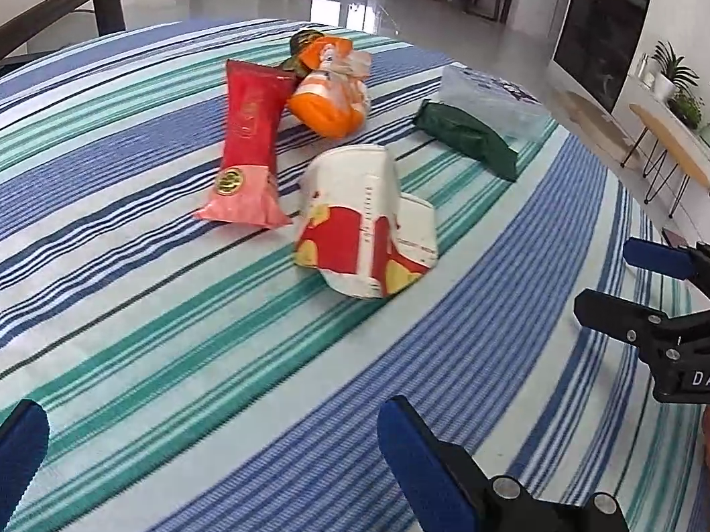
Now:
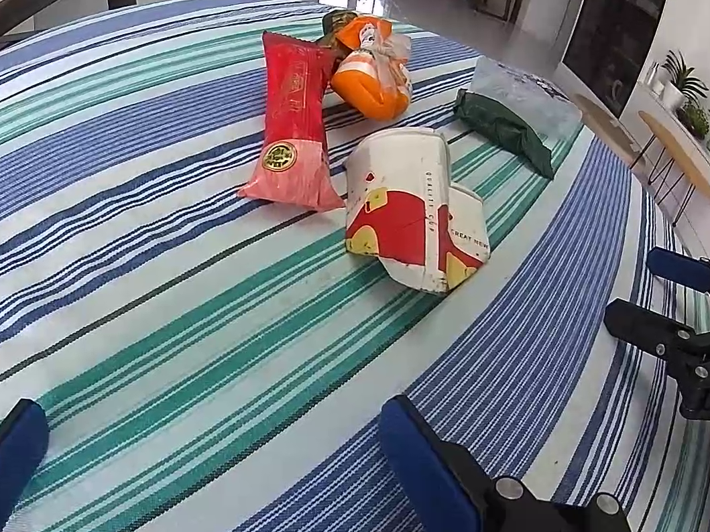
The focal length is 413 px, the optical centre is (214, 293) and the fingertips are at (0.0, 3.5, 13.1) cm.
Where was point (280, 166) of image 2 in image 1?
[230, 191]
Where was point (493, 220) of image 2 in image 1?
[445, 226]
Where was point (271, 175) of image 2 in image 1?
[223, 199]
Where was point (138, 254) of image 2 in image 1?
[108, 273]
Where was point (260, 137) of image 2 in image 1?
[220, 163]
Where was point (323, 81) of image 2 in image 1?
[278, 105]
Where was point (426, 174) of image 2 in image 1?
[366, 189]
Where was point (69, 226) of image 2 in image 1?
[50, 250]
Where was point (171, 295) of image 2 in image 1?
[136, 309]
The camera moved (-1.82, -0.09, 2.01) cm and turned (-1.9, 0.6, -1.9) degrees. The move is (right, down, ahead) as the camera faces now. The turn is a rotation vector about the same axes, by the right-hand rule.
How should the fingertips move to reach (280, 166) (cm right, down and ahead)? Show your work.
Match in image 1: (230, 191)
Lens distortion: small
With the camera's turn undone = (230, 191) rotated by (1.9, -0.6, 1.9) degrees = (229, 177)
Disparity in x = 229 - 280 = -51 px
Pixels from centre = 229 - 214 = 15 px
Depth = (focal length * move right - pixels from centre * move ahead) / disparity = (413 * (-1.82) - 15 * 2.01) / (-51) = (-751.66 - 30.15) / (-51) = -781.81 / (-51) = 15.3 cm
Right of the camera: about 2.6 cm
Down from the camera: about -4.9 cm
Offset = (right, down, depth) - fingertips = (2.6, -4.9, 15.3) - (0.0, 3.5, 13.1) = (2.6, -8.4, 2.2) cm
Between the fingers? no
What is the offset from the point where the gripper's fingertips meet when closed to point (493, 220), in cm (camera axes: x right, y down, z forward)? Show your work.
Match in image 1: (445, 226)
Lens distortion: too large to triangulate
Depth by eye: about 16.5 cm
Right of the camera: about 13.6 cm
Down from the camera: about -3.6 cm
Offset = (right, down, depth) - fingertips = (13.6, -3.6, 16.5) - (0.0, 3.5, 13.1) = (13.6, -7.1, 3.4) cm
Between the fingers? no
